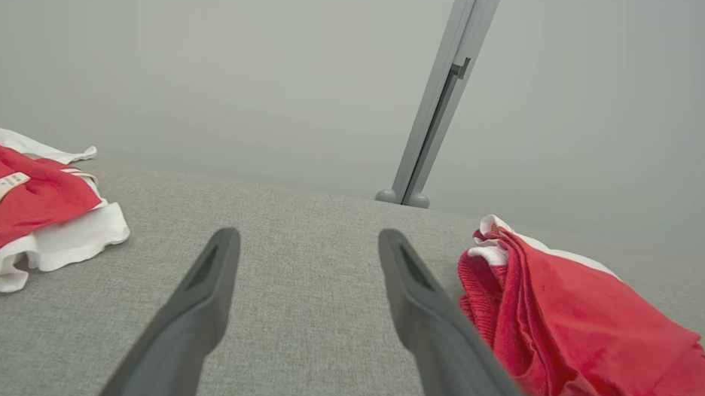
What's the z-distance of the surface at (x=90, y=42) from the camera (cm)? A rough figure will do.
That's 57 cm.
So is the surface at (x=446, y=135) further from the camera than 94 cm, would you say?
No
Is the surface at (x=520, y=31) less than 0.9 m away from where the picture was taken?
Yes
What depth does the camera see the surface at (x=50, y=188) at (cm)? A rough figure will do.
The camera is 25 cm from the surface at (x=50, y=188).
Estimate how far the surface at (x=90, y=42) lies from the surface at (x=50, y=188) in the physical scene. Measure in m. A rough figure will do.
Approximately 0.45 m.
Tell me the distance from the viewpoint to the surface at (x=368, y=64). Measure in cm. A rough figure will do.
It's 62 cm away.
